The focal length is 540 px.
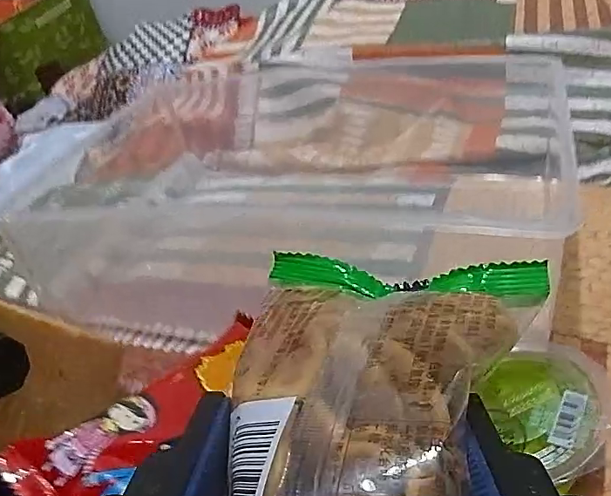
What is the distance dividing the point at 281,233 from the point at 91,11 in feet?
6.134

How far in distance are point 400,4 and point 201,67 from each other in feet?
0.802

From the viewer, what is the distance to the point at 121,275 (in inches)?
9.27

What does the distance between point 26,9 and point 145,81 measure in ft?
2.521

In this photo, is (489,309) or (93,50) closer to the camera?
(489,309)

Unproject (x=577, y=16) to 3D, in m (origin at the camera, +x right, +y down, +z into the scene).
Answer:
(0.247, -0.219, 0.420)

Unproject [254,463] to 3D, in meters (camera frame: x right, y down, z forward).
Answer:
(-0.010, 0.039, 0.092)

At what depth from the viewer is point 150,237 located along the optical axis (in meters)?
0.210

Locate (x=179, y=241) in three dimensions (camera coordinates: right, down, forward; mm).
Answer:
(-49, -3, 205)

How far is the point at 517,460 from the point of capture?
0.085 meters

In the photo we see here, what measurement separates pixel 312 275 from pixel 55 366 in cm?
9.1

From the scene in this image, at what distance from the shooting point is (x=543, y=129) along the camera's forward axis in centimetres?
32.7

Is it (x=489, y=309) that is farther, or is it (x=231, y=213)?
(x=231, y=213)

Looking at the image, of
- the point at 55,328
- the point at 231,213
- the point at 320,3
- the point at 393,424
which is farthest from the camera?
the point at 320,3

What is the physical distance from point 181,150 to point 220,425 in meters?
0.345

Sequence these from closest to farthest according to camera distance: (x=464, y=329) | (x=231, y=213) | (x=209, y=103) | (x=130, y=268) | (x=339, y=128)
(x=464, y=329) → (x=231, y=213) → (x=130, y=268) → (x=339, y=128) → (x=209, y=103)

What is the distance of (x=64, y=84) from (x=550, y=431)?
132.2 cm

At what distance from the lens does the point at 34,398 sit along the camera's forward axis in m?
0.155

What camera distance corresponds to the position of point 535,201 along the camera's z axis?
0.274 meters

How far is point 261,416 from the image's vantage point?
0.330ft

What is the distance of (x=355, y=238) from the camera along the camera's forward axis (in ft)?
0.558

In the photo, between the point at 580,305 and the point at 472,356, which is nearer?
the point at 472,356

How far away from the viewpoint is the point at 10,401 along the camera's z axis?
147mm
